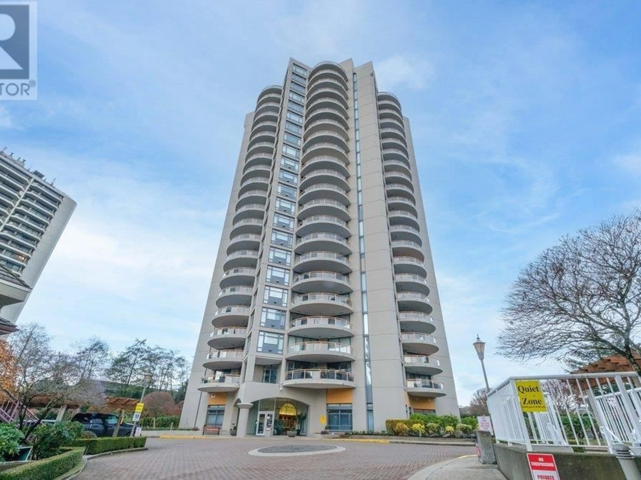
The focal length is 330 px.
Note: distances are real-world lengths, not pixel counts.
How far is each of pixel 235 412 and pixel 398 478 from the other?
26.9 metres

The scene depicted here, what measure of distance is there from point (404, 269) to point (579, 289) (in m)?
31.8

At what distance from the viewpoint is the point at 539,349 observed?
401 inches

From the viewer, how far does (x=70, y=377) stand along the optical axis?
23.8 meters

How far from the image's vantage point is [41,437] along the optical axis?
35.5 ft

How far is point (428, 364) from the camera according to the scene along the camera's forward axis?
111ft

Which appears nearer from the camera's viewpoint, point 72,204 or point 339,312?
point 339,312

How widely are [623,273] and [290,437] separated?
26.6 metres

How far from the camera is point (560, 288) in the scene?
923cm

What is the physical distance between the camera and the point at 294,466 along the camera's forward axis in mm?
11598

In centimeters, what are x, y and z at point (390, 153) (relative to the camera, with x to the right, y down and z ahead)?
(993, -1238, 4732)

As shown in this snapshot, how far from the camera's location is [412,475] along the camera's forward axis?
9.17m

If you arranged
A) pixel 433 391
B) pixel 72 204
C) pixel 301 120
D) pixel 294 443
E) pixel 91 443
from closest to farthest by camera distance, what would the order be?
pixel 91 443
pixel 294 443
pixel 433 391
pixel 301 120
pixel 72 204

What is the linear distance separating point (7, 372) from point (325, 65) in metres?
56.4

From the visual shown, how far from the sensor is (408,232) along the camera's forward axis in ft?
134

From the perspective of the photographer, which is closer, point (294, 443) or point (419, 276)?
point (294, 443)

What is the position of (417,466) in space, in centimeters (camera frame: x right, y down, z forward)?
(330, 771, 1126)

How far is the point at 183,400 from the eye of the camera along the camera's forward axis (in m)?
53.2

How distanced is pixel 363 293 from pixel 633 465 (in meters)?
30.8

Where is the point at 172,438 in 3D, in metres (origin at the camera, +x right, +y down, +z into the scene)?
(-11.97, 16.02, 26.28)

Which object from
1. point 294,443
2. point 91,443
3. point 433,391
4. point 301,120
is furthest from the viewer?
point 301,120

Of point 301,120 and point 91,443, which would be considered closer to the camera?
point 91,443

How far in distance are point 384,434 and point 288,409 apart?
32.4 ft
